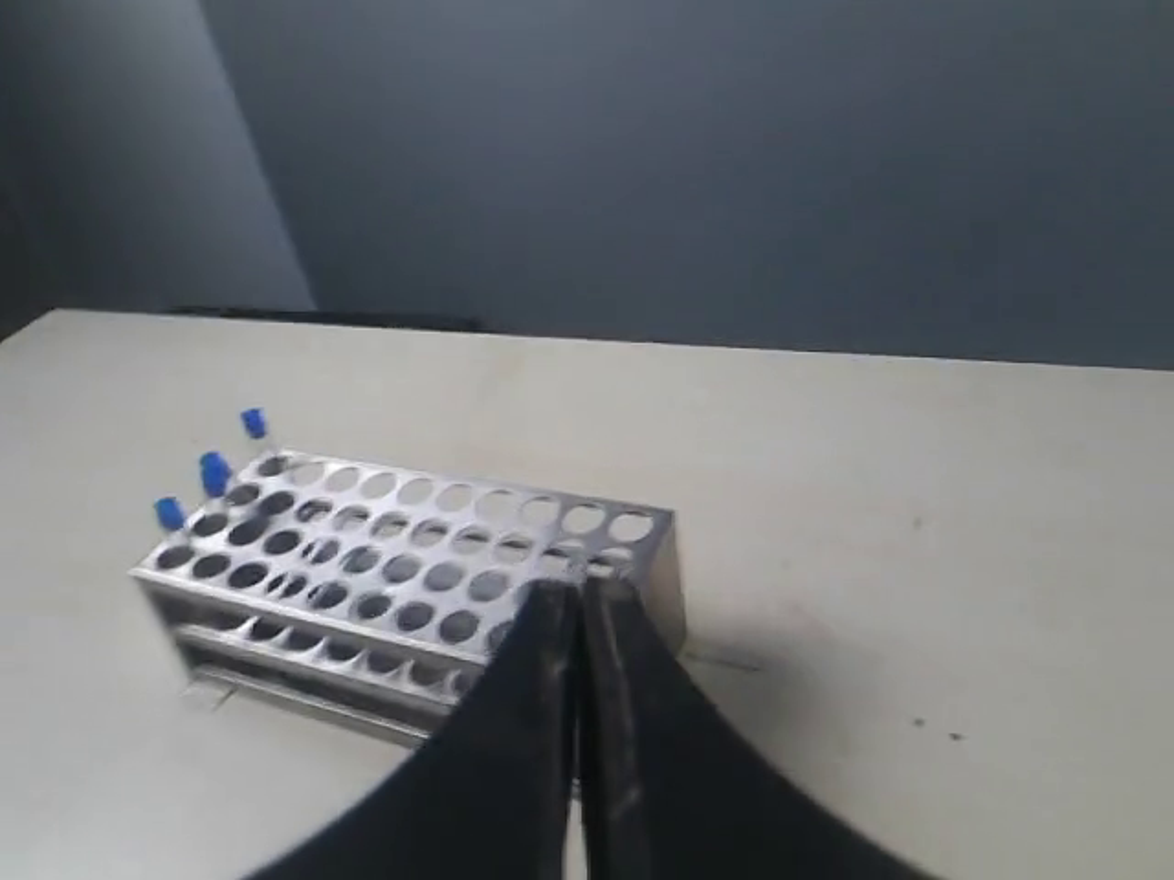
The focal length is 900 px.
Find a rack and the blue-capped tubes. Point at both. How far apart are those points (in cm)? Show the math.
Rack: pixel (349, 560), depth ≈ 46.1 cm
Blue-capped tubes: pixel (217, 475), depth ≈ 50.5 cm
Difference in the image plane ≈ 9.3 cm
Depth difference = 50.5 - 46.1 = 4.4 cm
Straight-line distance = √(difference in the image plane² + depth difference²) = √(9.3² + 4.4²) = 10.3 cm
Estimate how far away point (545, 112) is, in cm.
102.4
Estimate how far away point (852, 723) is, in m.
0.428
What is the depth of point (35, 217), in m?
1.439
